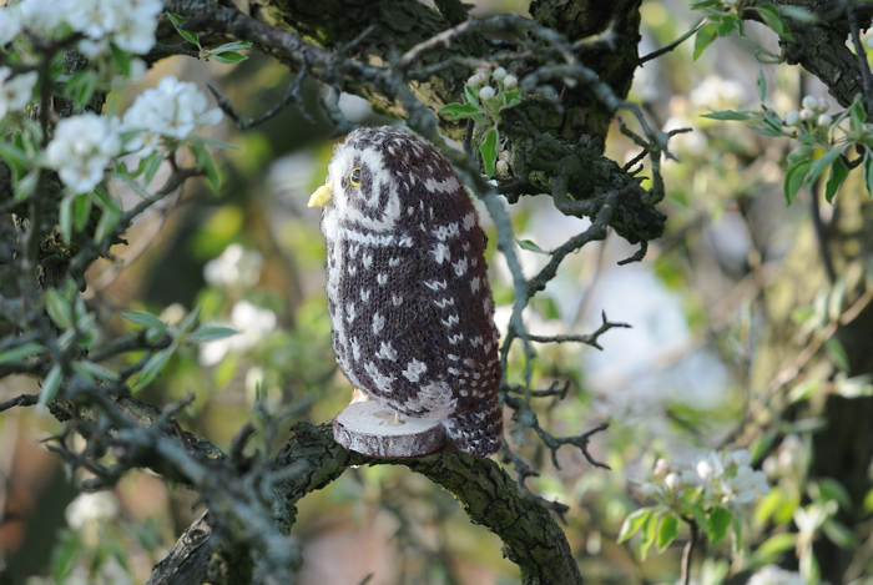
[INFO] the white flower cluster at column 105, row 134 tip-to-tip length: 8 centimeters
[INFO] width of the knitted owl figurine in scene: 10 centimeters
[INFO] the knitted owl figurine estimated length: 20 centimeters
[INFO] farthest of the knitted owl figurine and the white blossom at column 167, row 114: the knitted owl figurine
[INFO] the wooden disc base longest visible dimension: 7 centimeters
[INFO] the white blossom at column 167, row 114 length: 4 centimeters
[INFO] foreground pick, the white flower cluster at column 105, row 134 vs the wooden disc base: the white flower cluster
